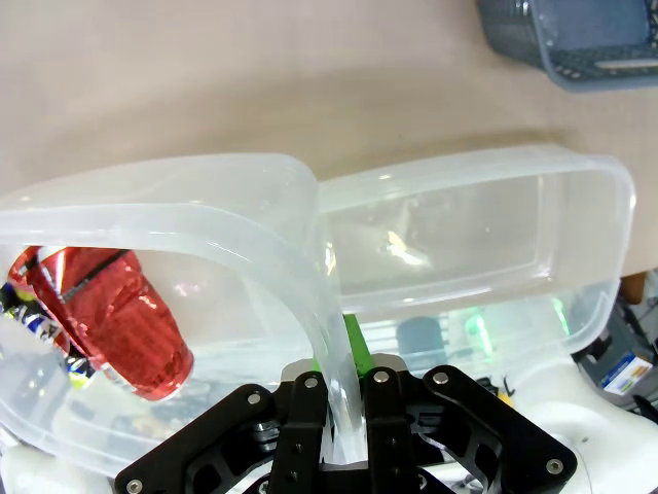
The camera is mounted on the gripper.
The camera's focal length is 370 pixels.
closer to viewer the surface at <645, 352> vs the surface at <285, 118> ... The surface at <285, 118>
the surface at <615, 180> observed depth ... 23.1 centimetres
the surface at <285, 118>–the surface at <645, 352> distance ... 163.5 centimetres
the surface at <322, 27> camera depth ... 26.6 centimetres
